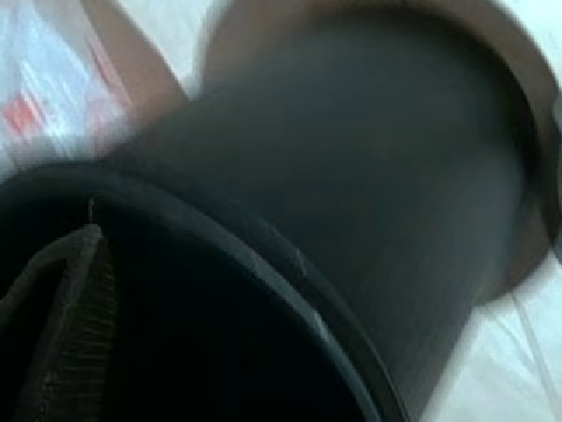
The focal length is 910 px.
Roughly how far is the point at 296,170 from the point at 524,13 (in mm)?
205

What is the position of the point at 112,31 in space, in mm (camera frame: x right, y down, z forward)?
(-126, -133, 708)

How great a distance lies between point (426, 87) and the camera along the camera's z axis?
1.646 ft

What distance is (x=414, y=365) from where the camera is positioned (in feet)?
1.28

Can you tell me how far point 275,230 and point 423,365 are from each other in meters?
0.10

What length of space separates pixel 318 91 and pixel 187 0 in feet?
0.81

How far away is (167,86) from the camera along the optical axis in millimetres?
708

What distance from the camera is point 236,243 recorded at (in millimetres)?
353

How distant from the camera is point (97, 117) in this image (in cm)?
70.9

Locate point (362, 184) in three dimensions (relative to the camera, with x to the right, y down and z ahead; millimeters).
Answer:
(37, -11, 410)

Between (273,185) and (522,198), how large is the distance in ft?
0.84

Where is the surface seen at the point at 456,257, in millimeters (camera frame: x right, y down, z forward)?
(87, 24, 447)

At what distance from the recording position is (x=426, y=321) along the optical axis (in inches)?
15.98

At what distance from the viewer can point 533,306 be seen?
2.035 ft

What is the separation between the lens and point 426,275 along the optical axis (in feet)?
1.36

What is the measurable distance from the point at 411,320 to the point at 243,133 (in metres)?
0.11

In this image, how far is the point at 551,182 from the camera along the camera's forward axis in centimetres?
56.5
